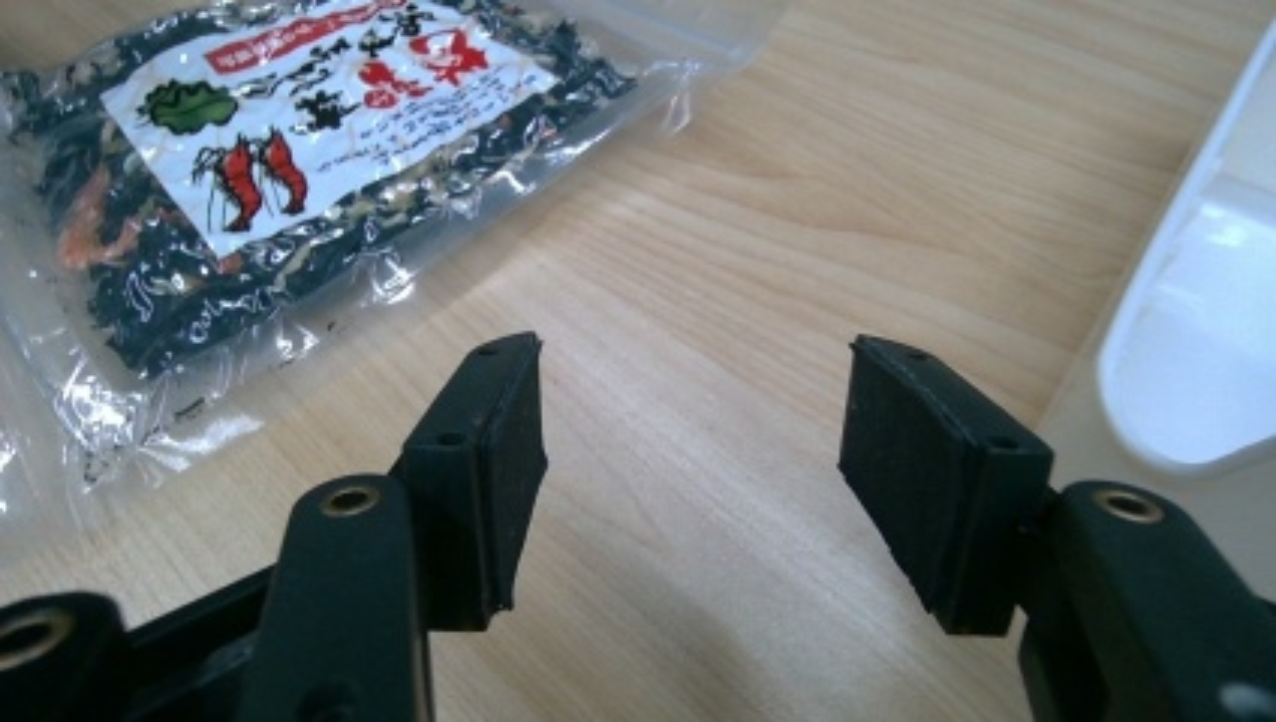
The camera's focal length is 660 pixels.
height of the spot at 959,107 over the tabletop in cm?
It's 0.0 centimetres up.
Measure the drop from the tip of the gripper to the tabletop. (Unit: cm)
The drop is 4.9 centimetres.
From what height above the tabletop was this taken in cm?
It's 14.4 centimetres up.
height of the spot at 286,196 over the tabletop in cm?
It's 1.6 centimetres up.
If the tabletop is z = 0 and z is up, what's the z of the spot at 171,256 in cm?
Its height is 1.6 centimetres.
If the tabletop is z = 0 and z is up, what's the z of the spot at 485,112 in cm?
It's 1.8 centimetres up.
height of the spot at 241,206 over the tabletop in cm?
Its height is 1.6 centimetres.
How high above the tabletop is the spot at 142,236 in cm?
It's 1.6 centimetres up.
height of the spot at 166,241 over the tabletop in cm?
Its height is 1.6 centimetres.
